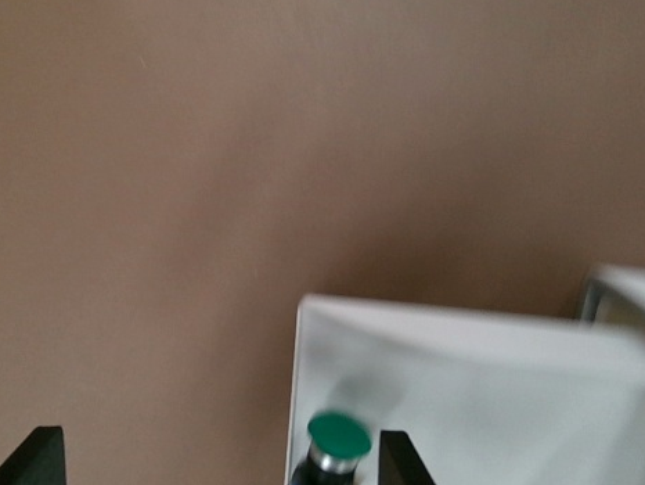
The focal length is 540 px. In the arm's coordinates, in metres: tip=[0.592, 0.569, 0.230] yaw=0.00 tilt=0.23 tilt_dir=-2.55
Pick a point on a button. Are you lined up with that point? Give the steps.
Button: pixel (331, 477)
Spot straight below the gripper: (304, 255)
Error right in the picture ≈ 0.027 m
Error up in the picture ≈ -0.111 m
Picture right, in the arm's axes = (cos(yaw), sin(yaw)) = (cos(0.00), sin(0.00)) = (1.000, 0.000)
Picture up, in the arm's axes = (-sin(yaw), cos(yaw)) = (0.000, 1.000)
Move = error right × picture right + error up × picture up = 0.027 × (1.000, 0.000) + (-0.111) × (0.000, 1.000) = (0.027, -0.111) m
New position = tip + move = (0.592, 0.569) + (0.027, -0.111) = (0.619, 0.458) m
Length of the move = √(0.027² + (-0.111)²) = 0.114 m
Lined up (within 0.02 m)? 0.114 ≥ 0.02, so no
